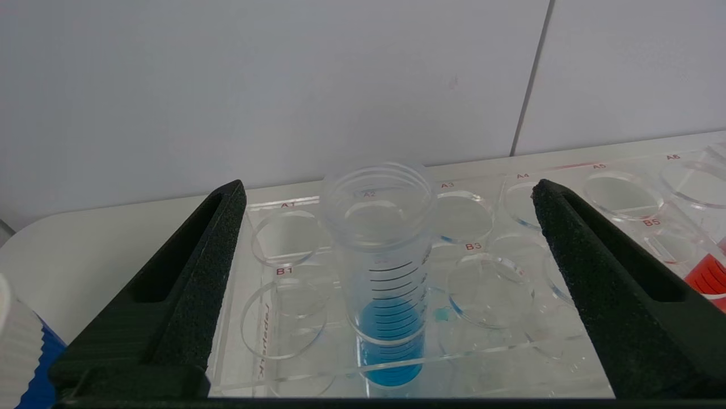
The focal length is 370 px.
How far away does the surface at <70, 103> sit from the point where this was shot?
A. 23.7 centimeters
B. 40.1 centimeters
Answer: A
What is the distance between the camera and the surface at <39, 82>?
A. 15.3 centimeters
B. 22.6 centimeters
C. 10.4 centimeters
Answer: B
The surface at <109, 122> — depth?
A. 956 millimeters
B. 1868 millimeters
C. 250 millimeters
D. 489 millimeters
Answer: C
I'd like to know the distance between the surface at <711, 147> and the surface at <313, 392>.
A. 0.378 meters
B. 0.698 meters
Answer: A
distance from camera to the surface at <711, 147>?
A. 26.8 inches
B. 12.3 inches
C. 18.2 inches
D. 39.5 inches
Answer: B
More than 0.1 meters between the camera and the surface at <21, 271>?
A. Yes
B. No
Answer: A
